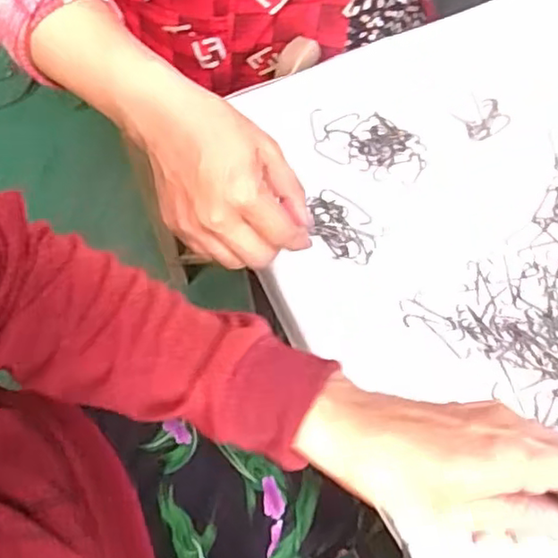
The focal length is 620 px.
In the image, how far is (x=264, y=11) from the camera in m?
0.57

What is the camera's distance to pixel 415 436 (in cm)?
28.1

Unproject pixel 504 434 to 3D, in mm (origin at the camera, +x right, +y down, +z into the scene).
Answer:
(98, 67, 274)

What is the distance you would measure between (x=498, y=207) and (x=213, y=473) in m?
0.32

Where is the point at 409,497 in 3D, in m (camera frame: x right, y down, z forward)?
(0.057, 0.095, 0.281)

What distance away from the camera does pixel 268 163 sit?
0.37 m

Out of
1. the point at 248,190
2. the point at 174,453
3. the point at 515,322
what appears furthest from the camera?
the point at 174,453

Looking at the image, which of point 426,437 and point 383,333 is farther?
point 383,333

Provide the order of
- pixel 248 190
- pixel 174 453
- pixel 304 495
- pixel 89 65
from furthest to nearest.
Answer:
1. pixel 304 495
2. pixel 174 453
3. pixel 89 65
4. pixel 248 190

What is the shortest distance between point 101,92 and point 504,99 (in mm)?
344

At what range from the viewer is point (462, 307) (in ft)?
1.49

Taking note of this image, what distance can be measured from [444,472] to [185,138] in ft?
0.71

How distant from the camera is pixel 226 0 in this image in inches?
21.93

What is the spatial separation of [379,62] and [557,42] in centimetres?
16.8

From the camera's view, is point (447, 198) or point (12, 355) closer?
point (12, 355)

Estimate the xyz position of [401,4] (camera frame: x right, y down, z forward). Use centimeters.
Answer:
(13.6, -30.7, 66.3)

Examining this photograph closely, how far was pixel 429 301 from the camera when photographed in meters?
0.46

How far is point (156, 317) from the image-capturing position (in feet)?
1.08

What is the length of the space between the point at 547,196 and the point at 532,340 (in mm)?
125

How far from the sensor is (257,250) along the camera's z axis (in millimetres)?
370

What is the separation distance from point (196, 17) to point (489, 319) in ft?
1.25

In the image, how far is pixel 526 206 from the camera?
19.16 inches

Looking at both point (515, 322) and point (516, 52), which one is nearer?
point (515, 322)
